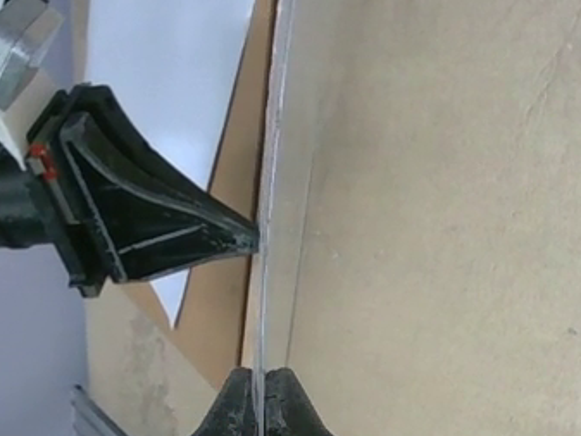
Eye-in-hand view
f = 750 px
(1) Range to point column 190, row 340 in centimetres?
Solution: 57.0 cm
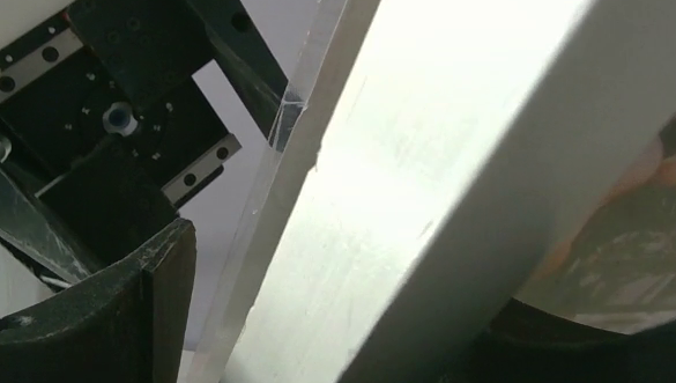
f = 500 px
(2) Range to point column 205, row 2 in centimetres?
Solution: 18.7 cm
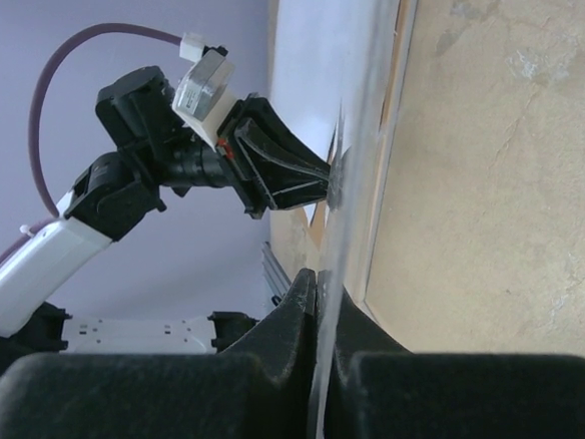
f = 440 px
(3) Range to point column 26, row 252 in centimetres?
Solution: 46.2 cm
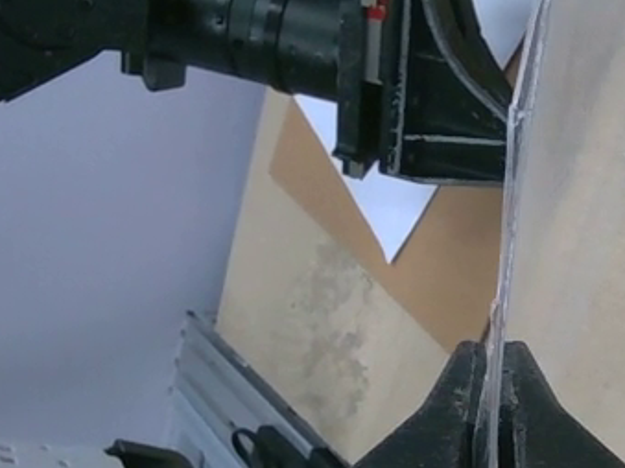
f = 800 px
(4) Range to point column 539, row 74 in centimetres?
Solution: 40.4 cm
